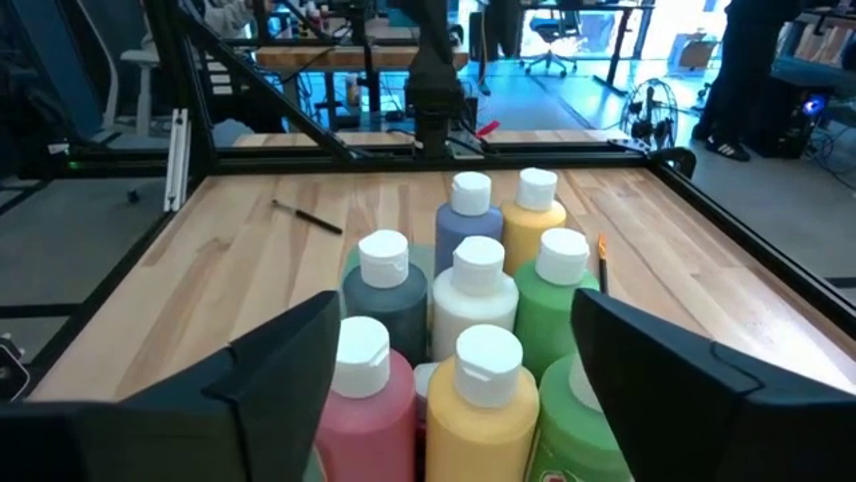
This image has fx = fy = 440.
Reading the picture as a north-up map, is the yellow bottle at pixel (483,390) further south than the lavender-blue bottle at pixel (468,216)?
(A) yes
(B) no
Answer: A
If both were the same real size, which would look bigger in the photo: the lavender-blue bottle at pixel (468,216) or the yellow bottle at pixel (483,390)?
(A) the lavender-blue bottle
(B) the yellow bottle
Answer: B
